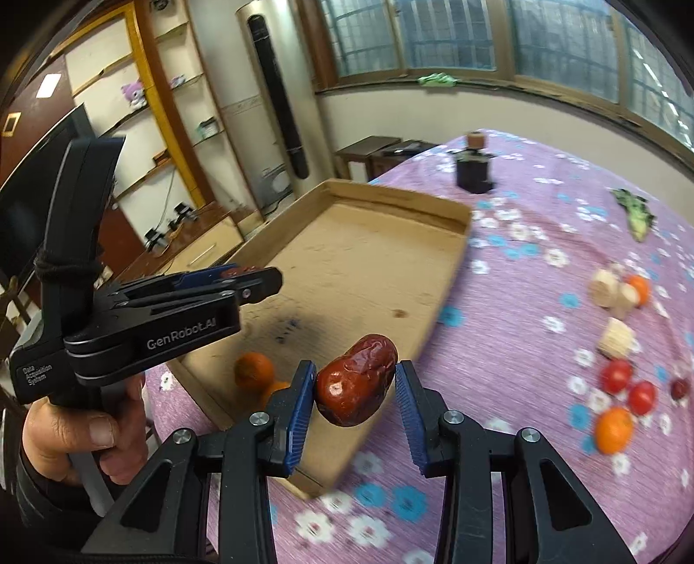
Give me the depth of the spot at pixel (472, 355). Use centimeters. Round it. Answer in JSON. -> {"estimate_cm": 19}
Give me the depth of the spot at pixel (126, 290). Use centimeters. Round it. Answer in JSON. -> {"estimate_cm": 12}
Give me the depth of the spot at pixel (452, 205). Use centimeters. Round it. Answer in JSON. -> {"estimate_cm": 27}
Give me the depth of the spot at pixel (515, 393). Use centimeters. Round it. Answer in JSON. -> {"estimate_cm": 16}
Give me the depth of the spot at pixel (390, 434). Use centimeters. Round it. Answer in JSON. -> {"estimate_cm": 17}
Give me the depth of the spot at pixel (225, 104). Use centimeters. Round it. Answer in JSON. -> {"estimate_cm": 136}
